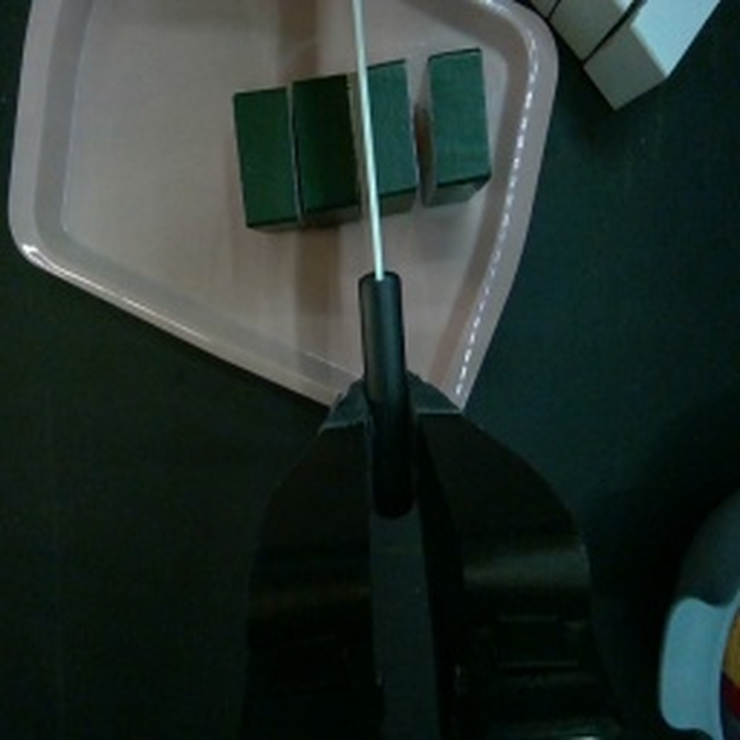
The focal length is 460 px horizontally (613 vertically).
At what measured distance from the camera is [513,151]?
208 millimetres

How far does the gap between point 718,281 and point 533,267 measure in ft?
0.300

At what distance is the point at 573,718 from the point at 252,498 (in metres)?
0.181

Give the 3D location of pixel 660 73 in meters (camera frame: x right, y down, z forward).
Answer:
(0.113, -0.087, 0.176)

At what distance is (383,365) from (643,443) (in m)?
0.166

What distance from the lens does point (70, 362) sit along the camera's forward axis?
0.711 feet

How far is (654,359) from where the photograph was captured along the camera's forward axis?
0.220 m

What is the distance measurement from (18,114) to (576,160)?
0.253 metres

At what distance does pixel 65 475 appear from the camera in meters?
0.220

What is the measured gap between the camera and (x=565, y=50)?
0.688 ft

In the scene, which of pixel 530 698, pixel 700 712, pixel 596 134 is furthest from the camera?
pixel 596 134

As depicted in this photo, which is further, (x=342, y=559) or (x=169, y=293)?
(x=169, y=293)

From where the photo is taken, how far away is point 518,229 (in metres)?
0.210

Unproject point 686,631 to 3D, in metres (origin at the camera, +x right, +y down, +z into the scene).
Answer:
(0.121, 0.076, 0.173)

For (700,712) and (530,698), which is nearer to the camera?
(530,698)

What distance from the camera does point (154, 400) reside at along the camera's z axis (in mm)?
219

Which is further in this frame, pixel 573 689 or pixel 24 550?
pixel 24 550

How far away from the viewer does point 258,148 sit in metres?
0.171

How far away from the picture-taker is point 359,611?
7.2cm

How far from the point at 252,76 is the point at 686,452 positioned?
250mm

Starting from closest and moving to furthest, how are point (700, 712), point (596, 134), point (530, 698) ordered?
point (530, 698)
point (700, 712)
point (596, 134)

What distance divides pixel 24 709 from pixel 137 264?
7.07 inches

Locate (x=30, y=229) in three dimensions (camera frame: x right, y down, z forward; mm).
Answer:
(-154, -47, 202)
